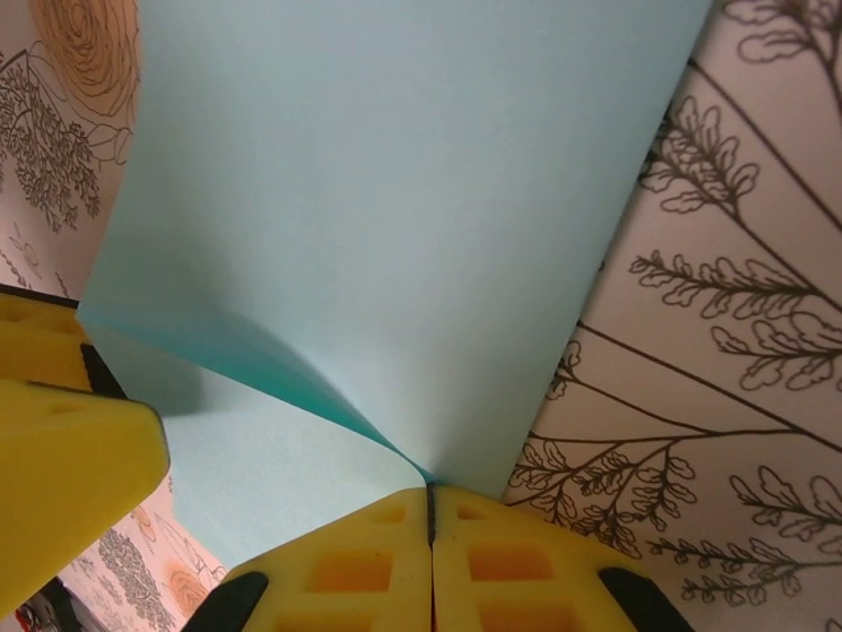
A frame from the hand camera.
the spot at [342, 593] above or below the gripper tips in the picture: below
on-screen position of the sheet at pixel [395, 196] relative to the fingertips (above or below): above
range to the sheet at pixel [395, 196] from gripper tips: 0.06 m
